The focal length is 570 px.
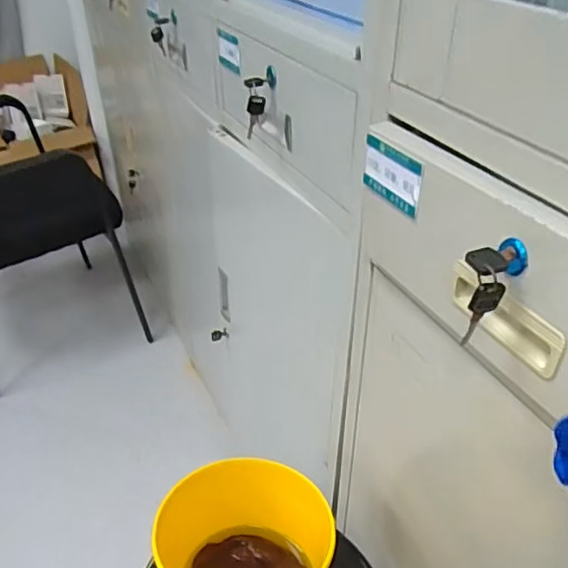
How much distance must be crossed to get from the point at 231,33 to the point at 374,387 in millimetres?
512

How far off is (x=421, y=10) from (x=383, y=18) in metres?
0.056

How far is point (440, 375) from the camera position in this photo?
0.532m

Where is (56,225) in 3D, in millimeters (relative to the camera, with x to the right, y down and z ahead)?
(-606, -148, 1521)

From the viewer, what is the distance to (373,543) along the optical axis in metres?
0.798

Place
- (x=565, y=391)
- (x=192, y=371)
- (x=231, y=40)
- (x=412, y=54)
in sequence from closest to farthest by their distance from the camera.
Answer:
1. (x=565, y=391)
2. (x=412, y=54)
3. (x=231, y=40)
4. (x=192, y=371)

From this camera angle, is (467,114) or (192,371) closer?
(467,114)

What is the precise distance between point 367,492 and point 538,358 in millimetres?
438

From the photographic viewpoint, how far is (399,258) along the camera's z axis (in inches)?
21.42

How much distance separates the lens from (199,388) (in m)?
1.739

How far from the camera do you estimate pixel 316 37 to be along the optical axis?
0.639 meters

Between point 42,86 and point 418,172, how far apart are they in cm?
254.2

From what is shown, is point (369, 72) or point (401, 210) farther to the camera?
point (369, 72)

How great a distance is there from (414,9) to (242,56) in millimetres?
396

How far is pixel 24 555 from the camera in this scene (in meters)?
1.233

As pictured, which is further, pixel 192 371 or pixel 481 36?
pixel 192 371

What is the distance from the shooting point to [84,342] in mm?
1870

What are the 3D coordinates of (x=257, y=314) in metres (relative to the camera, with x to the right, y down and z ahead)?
(-0.052, 0.060, 1.055)

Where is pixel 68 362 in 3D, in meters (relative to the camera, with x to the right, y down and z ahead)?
(-0.729, 0.264, 1.857)

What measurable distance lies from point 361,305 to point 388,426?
14.6cm

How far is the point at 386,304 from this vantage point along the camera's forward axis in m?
0.602

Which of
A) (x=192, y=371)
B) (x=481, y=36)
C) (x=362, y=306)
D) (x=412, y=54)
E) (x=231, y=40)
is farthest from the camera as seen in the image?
(x=192, y=371)

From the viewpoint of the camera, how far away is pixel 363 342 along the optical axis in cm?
67.6
